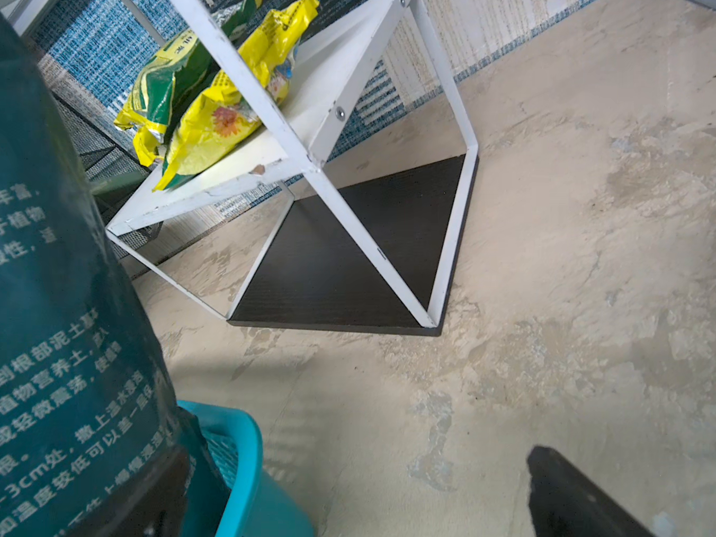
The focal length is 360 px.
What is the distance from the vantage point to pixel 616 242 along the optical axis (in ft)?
0.831

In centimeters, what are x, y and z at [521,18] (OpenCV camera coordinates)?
(22.6, -32.3, 49.2)

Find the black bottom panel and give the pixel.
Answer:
(348, 261)

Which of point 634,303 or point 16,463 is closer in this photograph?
point 16,463

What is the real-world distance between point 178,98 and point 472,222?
25.8 centimetres

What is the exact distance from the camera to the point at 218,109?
21.1 cm

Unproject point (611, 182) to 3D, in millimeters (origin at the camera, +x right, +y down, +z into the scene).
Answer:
(201, -64, 282)

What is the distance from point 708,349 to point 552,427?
0.295 feet

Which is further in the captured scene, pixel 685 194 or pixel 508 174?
pixel 508 174

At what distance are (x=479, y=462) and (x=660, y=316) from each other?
0.445 feet

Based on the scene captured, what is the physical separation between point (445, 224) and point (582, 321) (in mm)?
145

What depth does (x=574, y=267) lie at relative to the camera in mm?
259

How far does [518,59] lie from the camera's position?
46.1 centimetres

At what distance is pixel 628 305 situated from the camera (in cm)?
22.6

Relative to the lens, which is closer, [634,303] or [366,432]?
[634,303]

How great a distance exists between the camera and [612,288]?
0.238 m

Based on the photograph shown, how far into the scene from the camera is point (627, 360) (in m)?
0.210

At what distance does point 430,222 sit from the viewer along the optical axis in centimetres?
35.8
